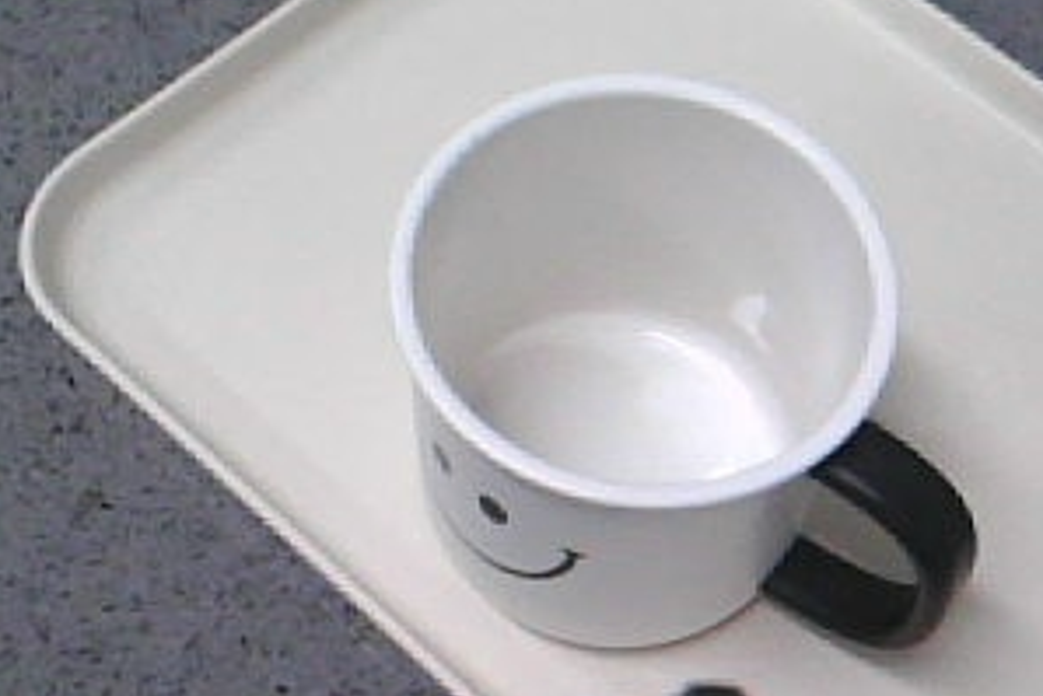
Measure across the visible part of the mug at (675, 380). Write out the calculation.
Real size ≈ 11.1 cm
Endpoints: (618, 78), (720, 618)
Size in the image = √((720 − 618)² + (618 − 78)²) = 550 px
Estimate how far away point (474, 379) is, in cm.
38.3
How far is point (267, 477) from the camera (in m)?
0.381
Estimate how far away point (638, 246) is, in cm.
37.6
